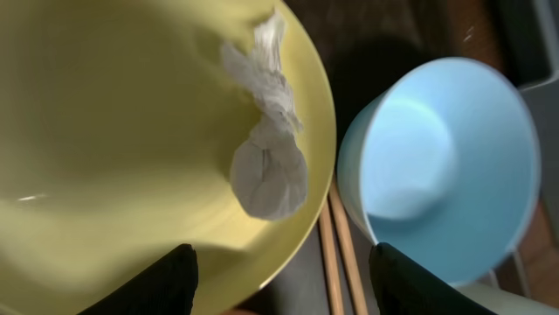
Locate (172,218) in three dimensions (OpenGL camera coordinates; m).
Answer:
(-0.059, -0.032, -0.152)

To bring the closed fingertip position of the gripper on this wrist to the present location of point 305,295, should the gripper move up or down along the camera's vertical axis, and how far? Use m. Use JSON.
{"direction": "down", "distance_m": 0.052}

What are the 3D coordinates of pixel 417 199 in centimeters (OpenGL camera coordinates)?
(9.4, -2.8, -19.7)

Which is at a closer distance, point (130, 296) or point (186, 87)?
point (130, 296)

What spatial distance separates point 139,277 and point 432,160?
19.4 cm

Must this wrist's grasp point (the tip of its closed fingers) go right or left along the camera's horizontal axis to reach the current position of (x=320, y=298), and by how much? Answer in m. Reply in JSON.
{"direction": "right", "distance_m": 0.025}

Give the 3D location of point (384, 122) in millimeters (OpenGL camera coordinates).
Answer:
(67, 23, -186)

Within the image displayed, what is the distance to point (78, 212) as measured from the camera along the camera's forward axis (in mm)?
139

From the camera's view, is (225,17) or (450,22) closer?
(225,17)

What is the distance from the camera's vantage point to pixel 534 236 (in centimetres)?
23.9

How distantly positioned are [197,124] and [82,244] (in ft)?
0.270

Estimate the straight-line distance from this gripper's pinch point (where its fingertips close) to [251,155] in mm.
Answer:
62

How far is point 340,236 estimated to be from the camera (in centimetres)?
17.8

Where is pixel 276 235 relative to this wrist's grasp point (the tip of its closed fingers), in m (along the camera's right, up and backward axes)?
(-0.002, -0.009, -0.063)

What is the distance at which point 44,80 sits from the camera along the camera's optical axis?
13.4cm

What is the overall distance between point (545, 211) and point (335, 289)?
0.203 m

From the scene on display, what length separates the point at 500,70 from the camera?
22.0cm

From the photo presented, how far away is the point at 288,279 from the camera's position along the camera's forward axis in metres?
0.173

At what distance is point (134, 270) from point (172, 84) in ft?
0.327

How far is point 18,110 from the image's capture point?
0.432ft

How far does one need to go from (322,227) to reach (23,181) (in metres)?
0.157

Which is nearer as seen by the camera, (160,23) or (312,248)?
(160,23)

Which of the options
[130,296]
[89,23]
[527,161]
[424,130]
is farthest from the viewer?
[424,130]

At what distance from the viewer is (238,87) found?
16.1 centimetres

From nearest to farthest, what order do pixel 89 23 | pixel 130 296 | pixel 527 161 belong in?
pixel 130 296 → pixel 89 23 → pixel 527 161

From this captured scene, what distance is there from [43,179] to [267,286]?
0.130 meters

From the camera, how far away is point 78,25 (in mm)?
137
